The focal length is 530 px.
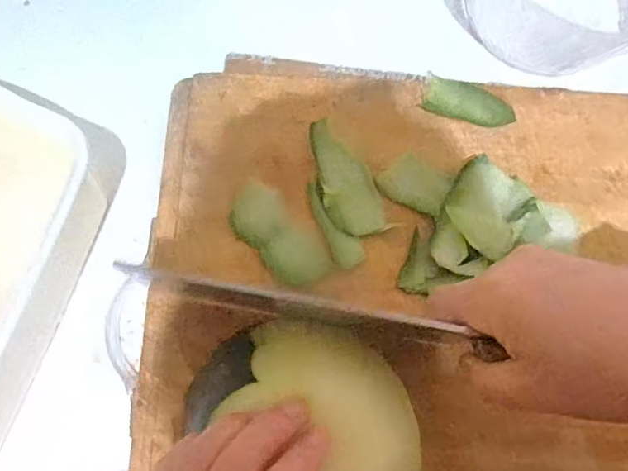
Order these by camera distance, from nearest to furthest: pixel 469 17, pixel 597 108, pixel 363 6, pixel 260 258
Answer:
1. pixel 260 258
2. pixel 597 108
3. pixel 469 17
4. pixel 363 6

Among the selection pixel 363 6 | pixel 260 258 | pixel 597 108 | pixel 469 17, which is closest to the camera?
pixel 260 258

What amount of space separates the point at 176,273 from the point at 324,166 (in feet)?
0.396

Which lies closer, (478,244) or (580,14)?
(478,244)

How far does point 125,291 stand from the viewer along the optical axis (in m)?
0.366

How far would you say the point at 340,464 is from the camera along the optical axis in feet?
0.856

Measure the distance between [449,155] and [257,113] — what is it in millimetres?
135

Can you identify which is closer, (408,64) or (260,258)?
(260,258)

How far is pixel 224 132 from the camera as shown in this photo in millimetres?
360

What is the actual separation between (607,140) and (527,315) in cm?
21.8

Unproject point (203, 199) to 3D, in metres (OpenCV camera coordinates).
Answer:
(-0.074, -0.024, 0.351)

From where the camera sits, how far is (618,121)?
15.14 inches

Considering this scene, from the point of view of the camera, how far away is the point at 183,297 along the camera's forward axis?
1.102 ft

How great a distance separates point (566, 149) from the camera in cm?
37.7

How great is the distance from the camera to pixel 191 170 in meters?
0.356

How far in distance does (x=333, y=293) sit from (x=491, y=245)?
0.343 feet

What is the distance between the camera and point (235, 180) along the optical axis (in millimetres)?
353

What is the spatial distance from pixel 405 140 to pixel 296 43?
0.347 metres

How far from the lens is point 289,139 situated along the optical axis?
1.181ft

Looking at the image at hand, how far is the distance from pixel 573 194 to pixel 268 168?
20.8 centimetres

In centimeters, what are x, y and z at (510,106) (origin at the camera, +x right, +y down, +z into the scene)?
(13.4, -8.8, 37.2)

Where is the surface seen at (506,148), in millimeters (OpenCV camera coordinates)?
(131, -60, 373)
